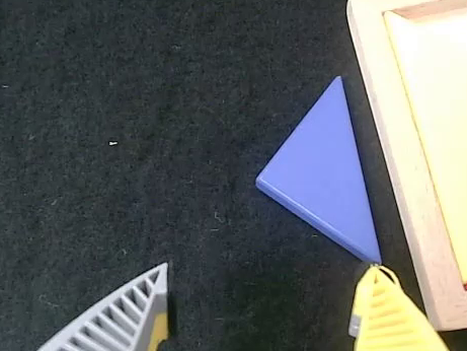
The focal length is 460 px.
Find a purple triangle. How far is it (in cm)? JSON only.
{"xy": [323, 172], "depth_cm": 15.1}
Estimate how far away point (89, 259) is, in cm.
16.0
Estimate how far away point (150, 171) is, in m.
0.165
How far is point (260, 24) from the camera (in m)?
0.175
